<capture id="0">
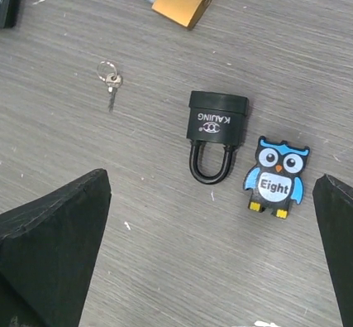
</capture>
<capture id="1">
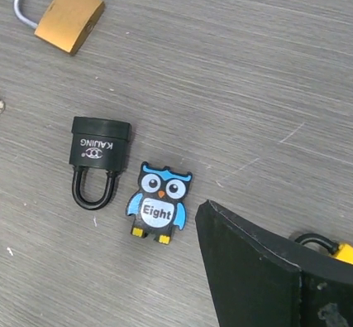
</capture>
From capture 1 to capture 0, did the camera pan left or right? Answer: left
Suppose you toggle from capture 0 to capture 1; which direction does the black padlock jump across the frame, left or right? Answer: left
